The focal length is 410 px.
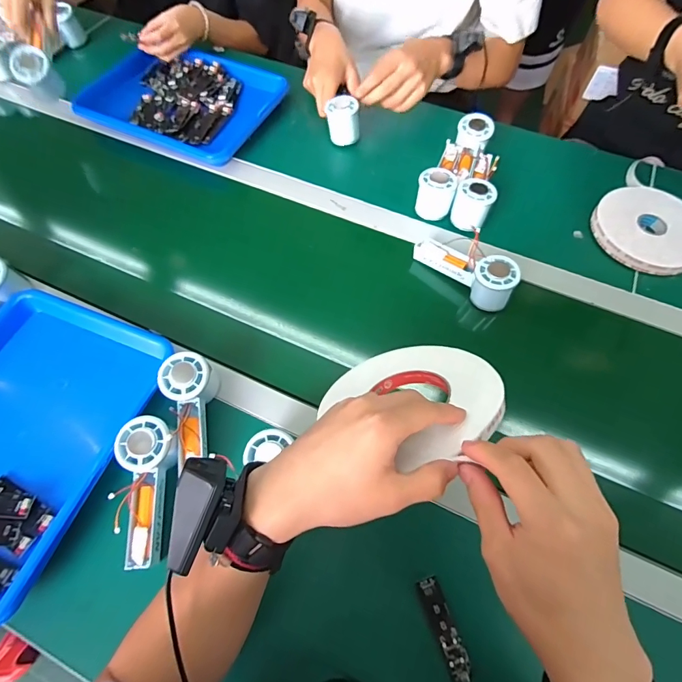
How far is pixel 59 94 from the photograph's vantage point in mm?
708

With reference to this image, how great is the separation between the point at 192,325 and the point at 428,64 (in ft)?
3.555

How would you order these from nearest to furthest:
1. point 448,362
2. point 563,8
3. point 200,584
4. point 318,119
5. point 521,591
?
point 521,591, point 200,584, point 448,362, point 318,119, point 563,8

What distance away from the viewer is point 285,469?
0.284 meters

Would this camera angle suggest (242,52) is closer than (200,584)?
No

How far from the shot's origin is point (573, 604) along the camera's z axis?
0.223 m

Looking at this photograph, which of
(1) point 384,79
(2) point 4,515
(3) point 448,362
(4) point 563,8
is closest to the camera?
(3) point 448,362

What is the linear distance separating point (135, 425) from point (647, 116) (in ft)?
3.129

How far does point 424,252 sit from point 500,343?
0.955 metres

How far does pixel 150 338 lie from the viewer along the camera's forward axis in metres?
0.530

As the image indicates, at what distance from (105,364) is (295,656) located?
0.509 metres

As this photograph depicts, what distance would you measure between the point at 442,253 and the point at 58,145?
104.7 cm

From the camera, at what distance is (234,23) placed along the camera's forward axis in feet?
2.829

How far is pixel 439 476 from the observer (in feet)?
0.900

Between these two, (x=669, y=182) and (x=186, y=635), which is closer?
(x=186, y=635)

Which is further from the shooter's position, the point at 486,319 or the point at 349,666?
the point at 486,319

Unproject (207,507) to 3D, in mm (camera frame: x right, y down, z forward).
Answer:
(-86, 106, 260)

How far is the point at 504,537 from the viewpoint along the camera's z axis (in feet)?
0.828

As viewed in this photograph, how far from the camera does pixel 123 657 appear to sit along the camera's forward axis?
0.324m

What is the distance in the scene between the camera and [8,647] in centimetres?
88.5

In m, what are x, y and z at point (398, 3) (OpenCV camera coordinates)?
(0.117, -0.684, 0.825)

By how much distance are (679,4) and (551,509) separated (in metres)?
0.856

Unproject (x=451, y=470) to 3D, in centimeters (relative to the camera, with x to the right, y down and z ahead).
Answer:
(7.7, 9.1, 28.6)
